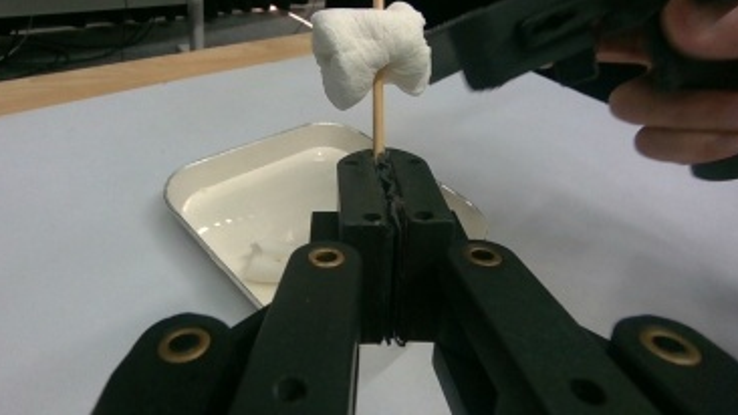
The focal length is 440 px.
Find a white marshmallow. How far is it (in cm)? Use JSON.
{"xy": [367, 39], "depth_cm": 8.5}
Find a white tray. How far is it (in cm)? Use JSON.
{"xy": [242, 198], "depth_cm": 27.3}
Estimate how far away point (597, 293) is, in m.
0.26
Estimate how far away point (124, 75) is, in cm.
41.9
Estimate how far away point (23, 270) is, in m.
0.21
